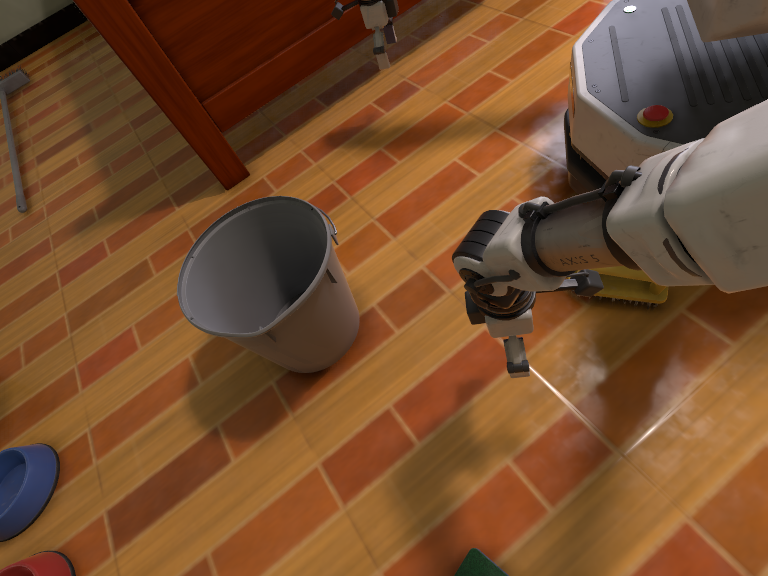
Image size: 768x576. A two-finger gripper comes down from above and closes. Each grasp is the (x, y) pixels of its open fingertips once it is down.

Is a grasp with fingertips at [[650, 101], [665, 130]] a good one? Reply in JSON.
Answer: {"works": true}

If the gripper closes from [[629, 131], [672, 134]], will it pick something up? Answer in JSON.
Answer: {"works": false, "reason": "misses"}

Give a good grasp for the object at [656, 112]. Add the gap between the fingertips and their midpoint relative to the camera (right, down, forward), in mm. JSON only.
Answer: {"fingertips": [[634, 115], [676, 117]], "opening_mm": 56, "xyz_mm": [411, -259, 635]}

